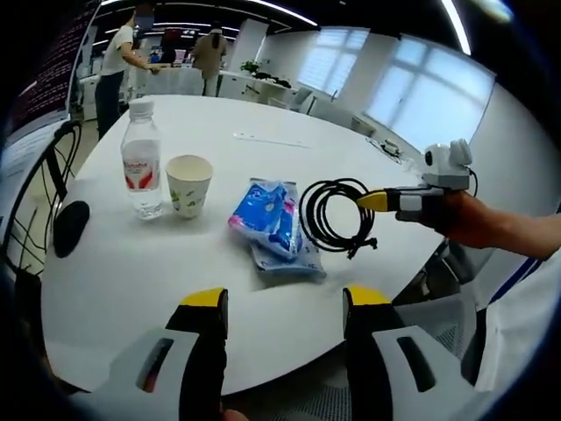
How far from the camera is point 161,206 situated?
0.791 feet

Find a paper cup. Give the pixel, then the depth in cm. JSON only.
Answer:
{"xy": [188, 184], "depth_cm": 21.2}

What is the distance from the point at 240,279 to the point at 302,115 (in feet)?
3.94

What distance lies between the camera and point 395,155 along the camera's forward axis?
4.927ft

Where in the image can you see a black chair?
[452,263]

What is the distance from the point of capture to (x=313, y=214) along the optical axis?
0.848ft

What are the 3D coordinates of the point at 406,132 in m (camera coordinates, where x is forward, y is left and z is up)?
(2.084, -1.720, 1.092)

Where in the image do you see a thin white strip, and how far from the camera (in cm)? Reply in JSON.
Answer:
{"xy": [270, 140], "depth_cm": 59.7}

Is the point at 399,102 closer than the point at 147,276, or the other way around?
the point at 147,276

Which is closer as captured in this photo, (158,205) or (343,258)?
(158,205)

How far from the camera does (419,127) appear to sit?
6.244 ft

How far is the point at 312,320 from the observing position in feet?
0.70

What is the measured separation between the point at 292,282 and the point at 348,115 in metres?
1.87

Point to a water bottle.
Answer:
(142, 162)

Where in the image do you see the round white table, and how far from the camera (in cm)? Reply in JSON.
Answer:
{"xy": [263, 114], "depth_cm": 84.0}

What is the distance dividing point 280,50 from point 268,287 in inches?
245.24

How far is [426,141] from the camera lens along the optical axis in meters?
1.87

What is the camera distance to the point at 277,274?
24.9 cm

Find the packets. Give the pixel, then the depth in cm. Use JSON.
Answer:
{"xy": [270, 224], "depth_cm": 27.6}

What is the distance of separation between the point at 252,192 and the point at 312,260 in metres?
0.16

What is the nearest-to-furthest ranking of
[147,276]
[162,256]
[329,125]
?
[147,276]
[162,256]
[329,125]

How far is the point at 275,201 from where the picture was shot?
0.33 meters

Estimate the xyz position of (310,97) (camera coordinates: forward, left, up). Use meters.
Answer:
(2.910, -0.445, 2.018)
